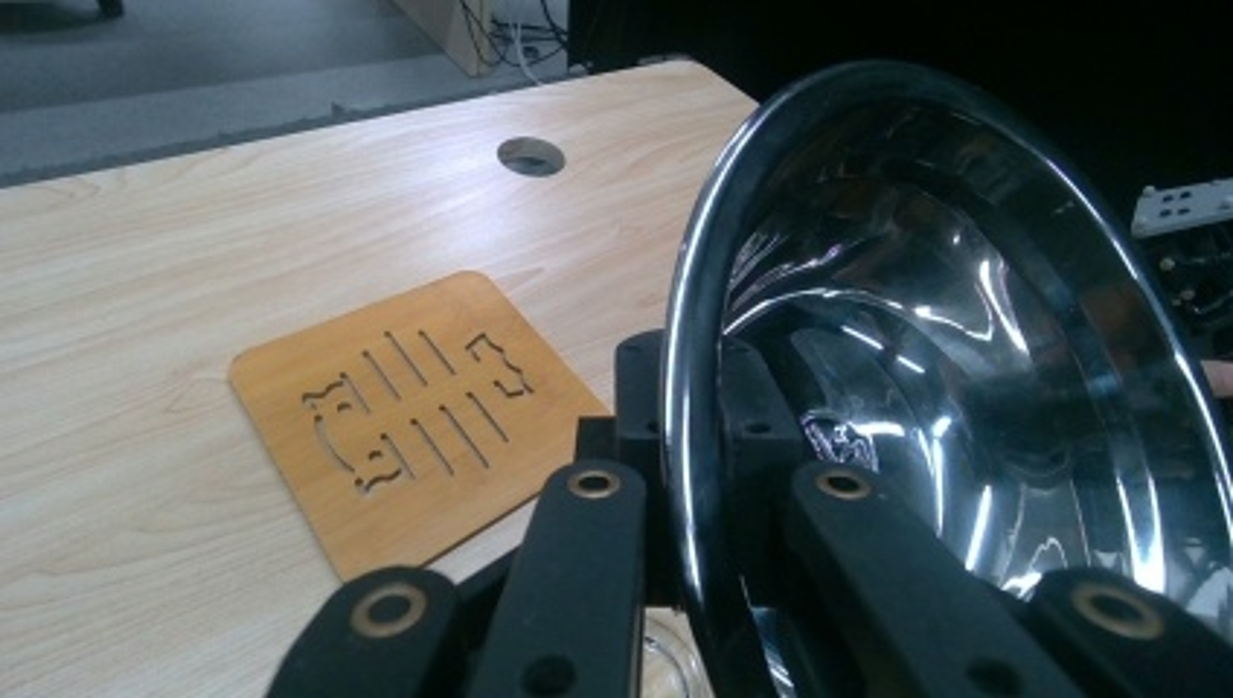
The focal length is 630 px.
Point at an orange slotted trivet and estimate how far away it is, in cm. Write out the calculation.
Position in the image: (414, 417)
Edges: (288, 483), (541, 340)
Size in the image = sqrt((541 - 288)**2 + (483 - 340)**2) = 291 px
True size ~ 13.8 cm
Distance = focal length * true size / size in the image = 630 * 13.8 / 291 = 29.9 cm
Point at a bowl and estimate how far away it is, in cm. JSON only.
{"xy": [943, 362], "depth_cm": 17.6}
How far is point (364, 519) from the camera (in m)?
0.262
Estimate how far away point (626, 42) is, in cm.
144.9
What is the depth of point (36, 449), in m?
0.257
